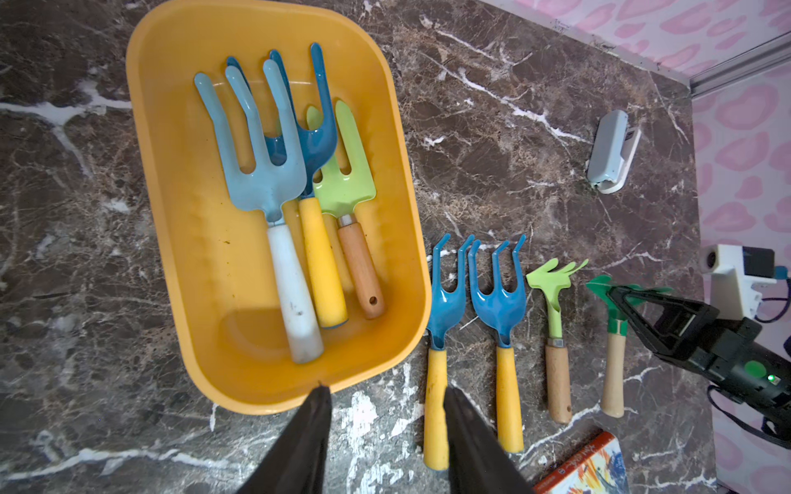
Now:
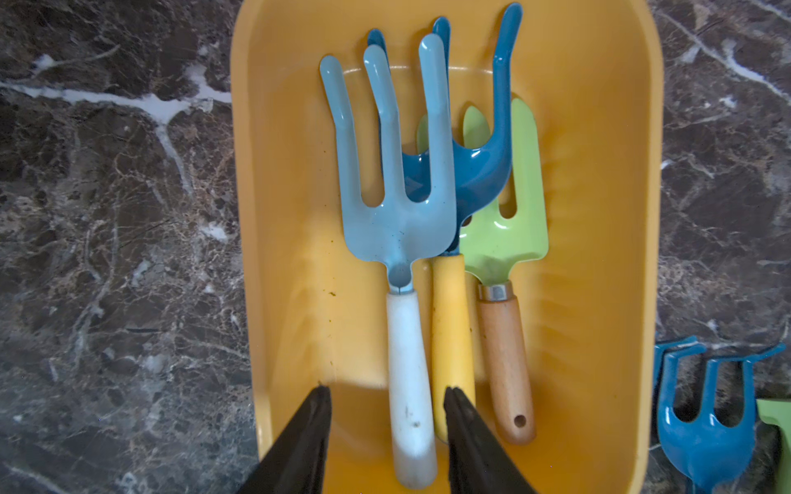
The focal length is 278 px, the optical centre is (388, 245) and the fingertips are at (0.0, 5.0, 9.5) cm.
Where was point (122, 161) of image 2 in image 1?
[19, 155]
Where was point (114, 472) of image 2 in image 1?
[27, 433]
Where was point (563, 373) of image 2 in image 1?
[395, 264]
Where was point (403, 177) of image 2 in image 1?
[267, 151]
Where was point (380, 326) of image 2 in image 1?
[267, 259]
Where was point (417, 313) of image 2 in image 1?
[290, 237]
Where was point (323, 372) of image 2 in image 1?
[227, 304]
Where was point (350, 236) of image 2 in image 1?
[234, 195]
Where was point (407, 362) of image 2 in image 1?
[286, 271]
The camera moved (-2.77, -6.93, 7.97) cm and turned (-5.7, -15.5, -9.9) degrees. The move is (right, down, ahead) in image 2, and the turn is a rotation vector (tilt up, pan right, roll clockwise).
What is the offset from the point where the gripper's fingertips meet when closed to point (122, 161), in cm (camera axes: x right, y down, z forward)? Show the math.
In image 1: (19, 155)
Lens distortion: small
Without the rotation = (19, 155) rotated by (5.7, 15.5, 9.9) degrees = (182, 105)
Shift in x = 182 − 122 = 60 px
Pixels from centre = 182 − 388 = -206 px
Depth = (focal length × move right − pixels from centre × move ahead) ÷ shift = (278 × (-2.77) − (-206) × 7.97) ÷ 60 = (-770.06 − (-1641.82)) ÷ 60 = 871.76 ÷ 60 = 14.5 cm
Right of the camera ≈ -14.0 cm
Down from the camera ≈ -4.1 cm
Offset = (right, down, depth) − fingertips = (-14.0, -4.1, 14.5) − (0.0, 5.0, 9.5) = (-14.0, -9.1, 5.0) cm
Would the fingertips close on that exact spot? no
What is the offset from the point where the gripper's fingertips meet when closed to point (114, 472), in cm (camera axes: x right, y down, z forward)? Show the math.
In image 1: (27, 433)
Lens distortion: small
Without the rotation = (27, 433) rotated by (5.7, 15.5, 9.9) degrees = (173, 316)
Shift in y = 316 − 472 = -156 px
Pixels from centre = 316 − 245 = 71 px
Depth = (focal length × move down − pixels from centre × move ahead) ÷ shift = (278 × (-6.93) − 71 × 7.97) ÷ (-156) = (-1926.54 − 565.87) ÷ (-156) = -2492.41 ÷ (-156) = 16.0 cm
Right of the camera ≈ -15.9 cm
Down from the camera ≈ 12.3 cm
Offset = (right, down, depth) − fingertips = (-15.9, 12.3, 16.0) − (0.0, 5.0, 9.5) = (-15.9, 7.3, 6.5) cm
Would the fingertips close on that exact spot? no
